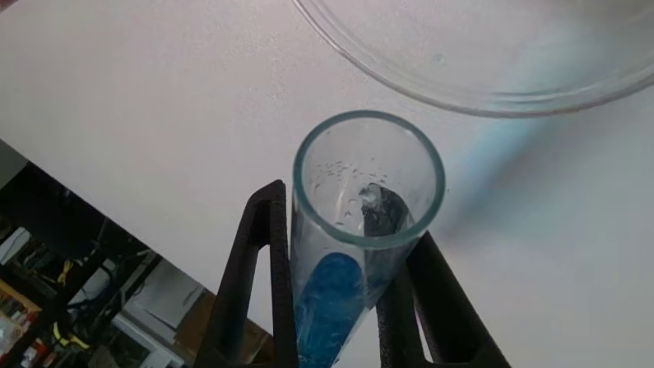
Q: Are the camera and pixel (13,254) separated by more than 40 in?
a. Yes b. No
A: a
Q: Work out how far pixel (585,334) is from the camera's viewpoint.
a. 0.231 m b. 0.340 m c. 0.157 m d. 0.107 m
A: a
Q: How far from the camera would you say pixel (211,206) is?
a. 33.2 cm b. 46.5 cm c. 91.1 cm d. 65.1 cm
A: a
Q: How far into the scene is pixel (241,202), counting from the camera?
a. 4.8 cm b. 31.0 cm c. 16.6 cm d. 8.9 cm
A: b
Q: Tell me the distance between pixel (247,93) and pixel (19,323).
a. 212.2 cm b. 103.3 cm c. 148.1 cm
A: a
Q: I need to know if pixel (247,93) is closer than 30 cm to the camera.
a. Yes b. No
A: a
